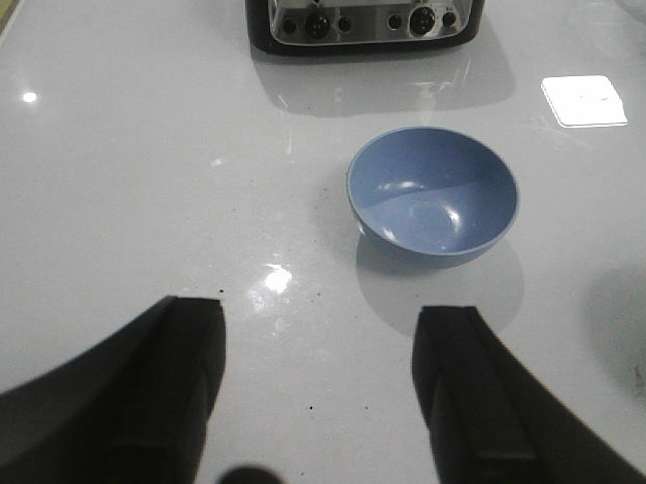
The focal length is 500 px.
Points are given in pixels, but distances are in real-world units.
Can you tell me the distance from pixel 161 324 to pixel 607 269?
41.0cm

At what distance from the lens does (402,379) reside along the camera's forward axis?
0.36 metres

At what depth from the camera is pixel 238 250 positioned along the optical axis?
1.404 ft

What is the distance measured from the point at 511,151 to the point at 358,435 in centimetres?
31.0

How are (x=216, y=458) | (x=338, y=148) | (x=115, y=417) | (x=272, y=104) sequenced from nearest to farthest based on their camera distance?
(x=115, y=417) → (x=216, y=458) → (x=338, y=148) → (x=272, y=104)

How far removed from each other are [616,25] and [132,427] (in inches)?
28.74

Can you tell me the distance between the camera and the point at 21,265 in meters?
0.42

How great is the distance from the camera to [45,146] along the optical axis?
1.645 ft

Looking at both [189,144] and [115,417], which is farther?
[189,144]

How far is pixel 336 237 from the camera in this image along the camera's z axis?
0.44 metres

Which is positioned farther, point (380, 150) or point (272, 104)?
point (272, 104)

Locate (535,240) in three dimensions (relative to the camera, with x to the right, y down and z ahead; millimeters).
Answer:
(181, -2, 433)

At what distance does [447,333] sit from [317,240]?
0.34 meters

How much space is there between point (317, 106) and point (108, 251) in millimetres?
256

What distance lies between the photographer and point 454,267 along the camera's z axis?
1.374ft

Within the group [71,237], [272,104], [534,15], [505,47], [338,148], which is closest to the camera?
[71,237]

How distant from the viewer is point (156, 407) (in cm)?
8.4

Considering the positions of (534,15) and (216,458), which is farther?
(534,15)

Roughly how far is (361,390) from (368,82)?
345mm

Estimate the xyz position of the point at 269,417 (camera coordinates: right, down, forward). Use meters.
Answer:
(-0.036, 0.119, 0.350)

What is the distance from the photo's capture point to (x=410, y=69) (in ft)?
1.87

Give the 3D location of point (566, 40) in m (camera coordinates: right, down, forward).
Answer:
(0.292, -0.242, 0.601)

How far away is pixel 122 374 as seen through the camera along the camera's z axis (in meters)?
0.08
